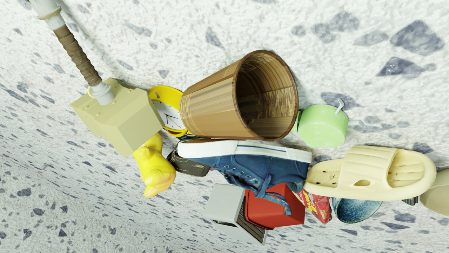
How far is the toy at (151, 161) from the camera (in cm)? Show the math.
Opposite edges: (143, 143), (163, 191)
Actual span parallel to the image plane: about 13.0 cm
Apparent span = sqrt((163 - 143)^2 + (191 - 143)^2) = 52 px
Focal length: about 320 px
Distance from the camera = focal length * actual span / apparent span = 320 * 13.0 / 52 = 80.0 cm
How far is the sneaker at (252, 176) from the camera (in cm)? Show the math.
Opposite edges: (184, 140), (300, 191)
Actual span parallel to the image plane: about 23.9 cm
Apparent span = sqrt((300 - 184)^2 + (191 - 140)^2) = 127 px
Distance from the camera = focal length * actual span / apparent span = 320 * 23.9 / 127 = 60.2 cm
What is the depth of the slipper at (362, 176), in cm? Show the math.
Opposite edges: (310, 168), (436, 177)
Actual span parallel to the image plane: about 23.5 cm
Apparent span = sqrt((436 - 310)^2 + (177 - 168)^2) = 126 px
Distance from the camera = focal length * actual span / apparent span = 320 * 23.5 / 126 = 59.7 cm
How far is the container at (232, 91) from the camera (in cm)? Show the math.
Opposite edges: (181, 97), (298, 96)
Actual span parallel to the image plane: about 19.1 cm
Apparent span = sqrt((298 - 181)^2 + (97 - 96)^2) = 117 px
Distance from the camera = focal length * actual span / apparent span = 320 * 19.1 / 117 = 52.2 cm
